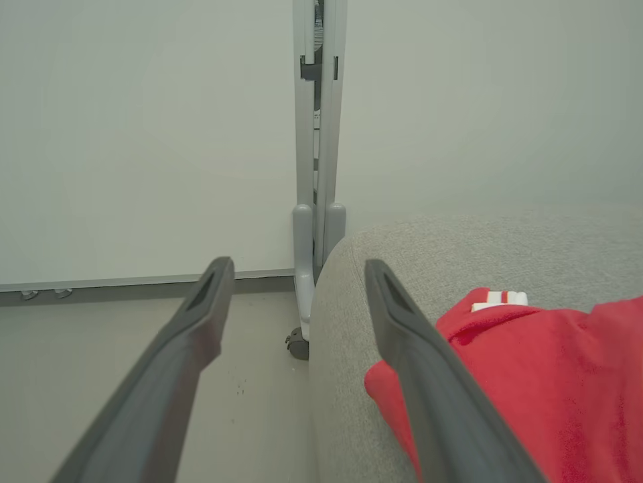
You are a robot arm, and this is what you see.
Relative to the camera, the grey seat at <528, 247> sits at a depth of 31 centimetres.
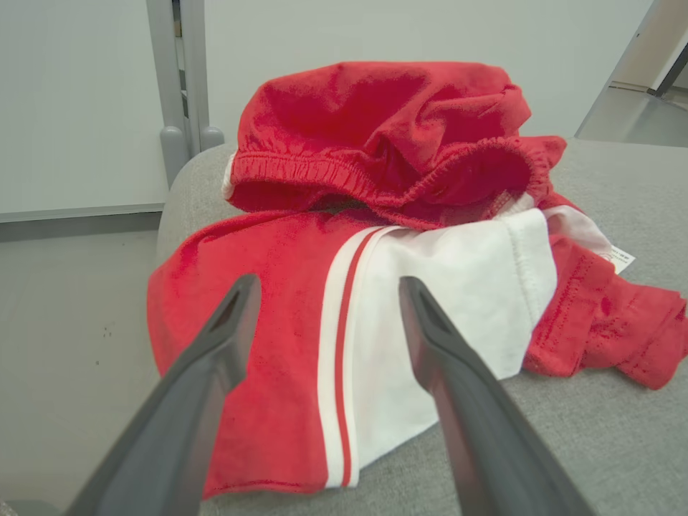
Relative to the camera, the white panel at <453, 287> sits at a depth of 16 centimetres.
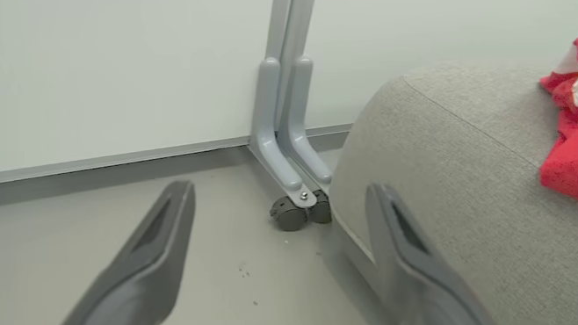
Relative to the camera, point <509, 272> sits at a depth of 40 centimetres.
